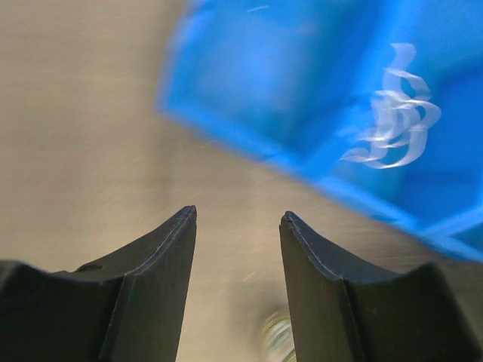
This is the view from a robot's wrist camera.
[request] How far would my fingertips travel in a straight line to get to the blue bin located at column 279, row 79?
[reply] About 234 millimetres.
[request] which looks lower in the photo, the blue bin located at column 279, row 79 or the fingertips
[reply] The fingertips.
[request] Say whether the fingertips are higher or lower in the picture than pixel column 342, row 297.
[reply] Higher.
